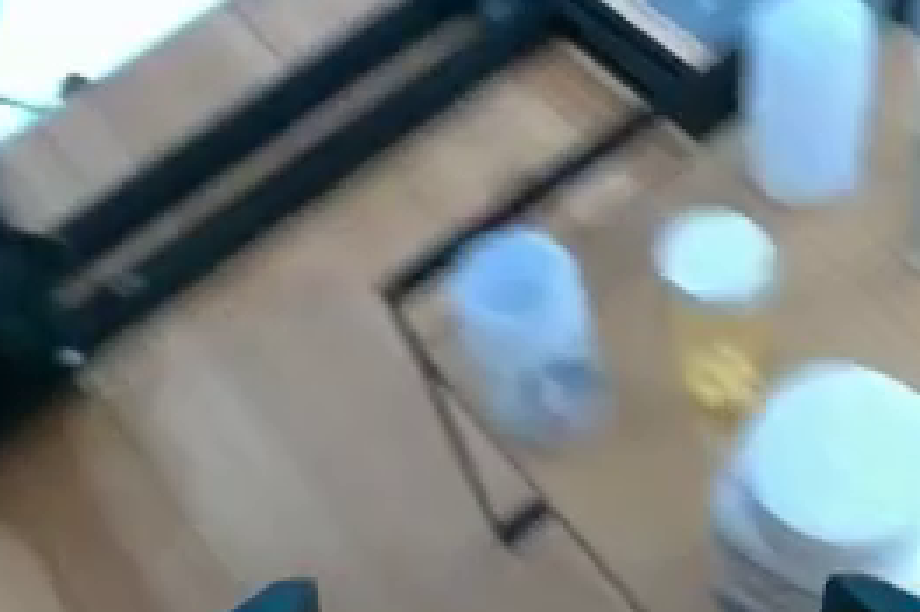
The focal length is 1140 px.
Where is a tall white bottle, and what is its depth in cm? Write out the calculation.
Location: (813, 26)
Edge pixels: (743, 92), (872, 92)
Size in pixels = 872 - 743 = 129 px
Actual size ~ 3.6 cm
Depth = focal length * actual size / size in pixels = 1140 * 3.6 / 129 = 31.8 cm
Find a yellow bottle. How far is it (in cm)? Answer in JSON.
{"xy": [711, 250], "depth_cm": 27.7}
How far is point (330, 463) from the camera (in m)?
0.522
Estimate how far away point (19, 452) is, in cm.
55.9
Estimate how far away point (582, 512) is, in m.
0.318
